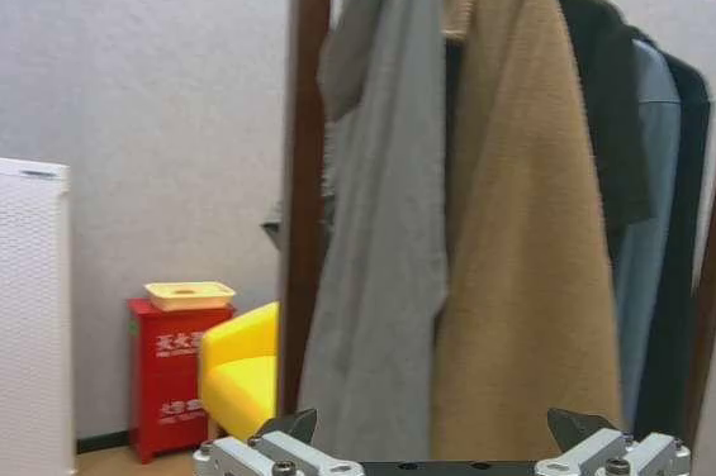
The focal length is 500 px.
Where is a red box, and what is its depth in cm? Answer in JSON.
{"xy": [183, 361], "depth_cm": 183.6}
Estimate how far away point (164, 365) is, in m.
1.798
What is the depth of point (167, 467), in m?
1.838
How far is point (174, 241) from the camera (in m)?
1.939
